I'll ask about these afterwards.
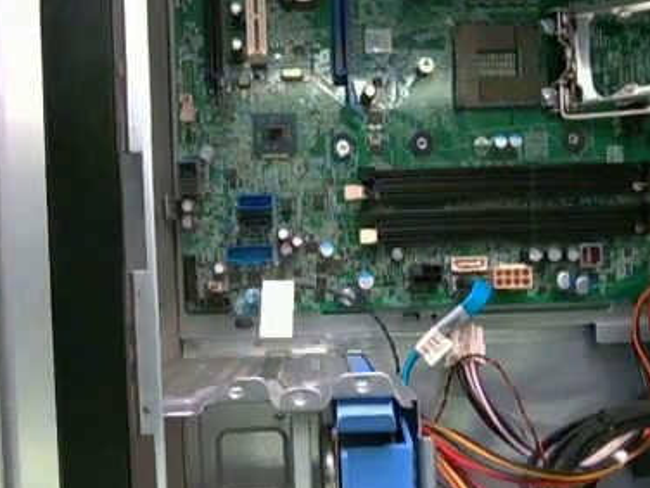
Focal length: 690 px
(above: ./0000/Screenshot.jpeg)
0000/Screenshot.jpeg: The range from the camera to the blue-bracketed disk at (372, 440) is 19.5 centimetres.
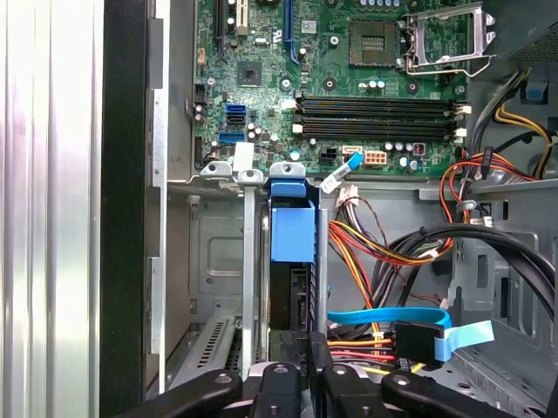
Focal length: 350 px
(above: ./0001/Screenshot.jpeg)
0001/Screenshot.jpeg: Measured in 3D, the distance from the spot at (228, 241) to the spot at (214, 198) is 4.1 centimetres.
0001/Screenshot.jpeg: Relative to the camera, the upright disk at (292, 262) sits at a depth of 17.2 centimetres.
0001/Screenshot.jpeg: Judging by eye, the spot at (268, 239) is 17.2 centimetres from the camera.
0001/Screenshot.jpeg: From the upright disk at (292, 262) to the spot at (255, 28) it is 23.2 centimetres.
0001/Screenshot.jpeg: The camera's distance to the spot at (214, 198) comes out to 31.7 centimetres.
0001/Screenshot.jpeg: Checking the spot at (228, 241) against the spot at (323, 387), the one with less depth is the spot at (323, 387).
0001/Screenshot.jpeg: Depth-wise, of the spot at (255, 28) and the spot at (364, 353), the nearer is the spot at (364, 353).
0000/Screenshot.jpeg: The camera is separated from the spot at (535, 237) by 33.3 centimetres.
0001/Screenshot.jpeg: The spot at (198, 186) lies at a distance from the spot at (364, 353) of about 12.7 centimetres.
